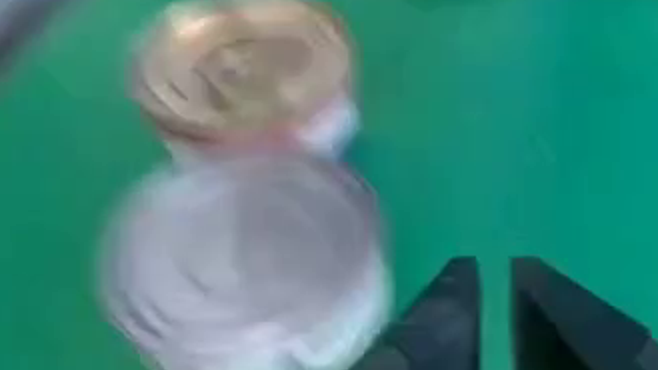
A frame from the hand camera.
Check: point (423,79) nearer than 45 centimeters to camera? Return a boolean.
true

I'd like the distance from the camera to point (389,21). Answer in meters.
about 0.344 meters

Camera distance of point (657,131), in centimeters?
about 25.8 centimeters

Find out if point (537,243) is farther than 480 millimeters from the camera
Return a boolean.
false

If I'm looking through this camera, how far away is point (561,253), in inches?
about 8.8 inches

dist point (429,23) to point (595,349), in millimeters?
about 290 millimeters

